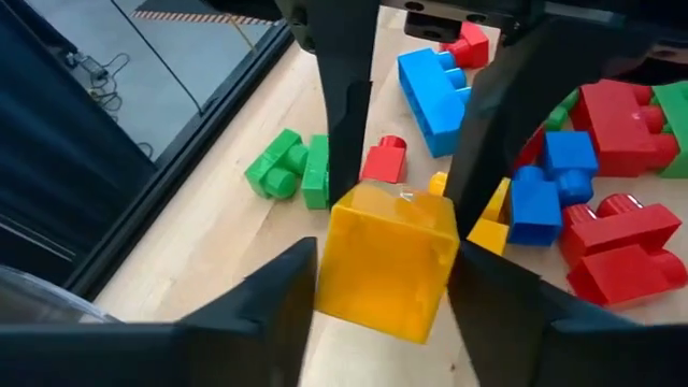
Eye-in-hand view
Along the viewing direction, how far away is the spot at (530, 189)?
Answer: 257 mm.
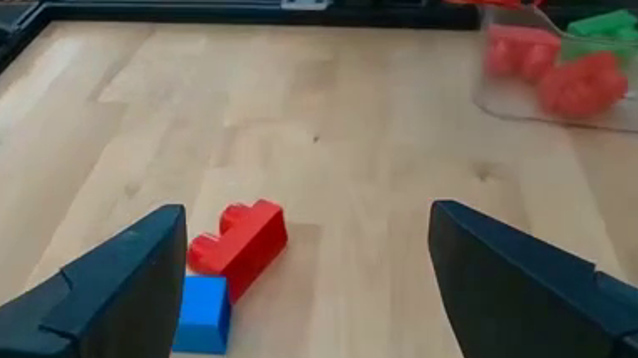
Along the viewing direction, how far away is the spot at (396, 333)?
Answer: 328 mm.
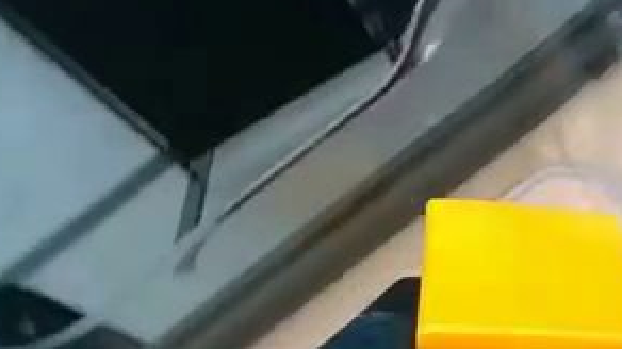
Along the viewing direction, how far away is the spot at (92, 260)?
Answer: 1725 mm.
